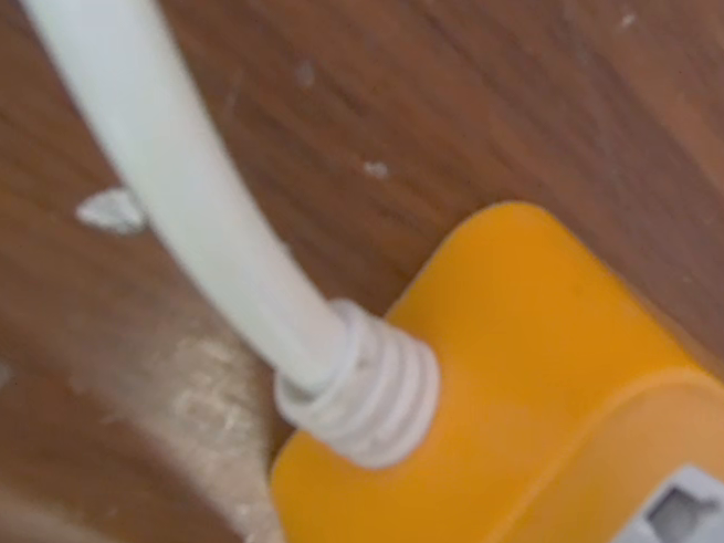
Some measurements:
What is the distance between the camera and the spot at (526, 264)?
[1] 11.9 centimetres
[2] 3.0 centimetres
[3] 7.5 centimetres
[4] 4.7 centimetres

[3]

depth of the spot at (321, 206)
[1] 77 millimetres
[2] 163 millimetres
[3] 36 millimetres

[1]

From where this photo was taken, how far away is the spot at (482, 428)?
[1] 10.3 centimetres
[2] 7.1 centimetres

[2]

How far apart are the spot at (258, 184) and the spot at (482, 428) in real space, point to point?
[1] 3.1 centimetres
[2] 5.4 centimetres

[1]

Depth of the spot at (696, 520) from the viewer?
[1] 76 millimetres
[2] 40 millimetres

[1]

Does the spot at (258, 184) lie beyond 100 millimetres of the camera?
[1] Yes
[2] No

[2]

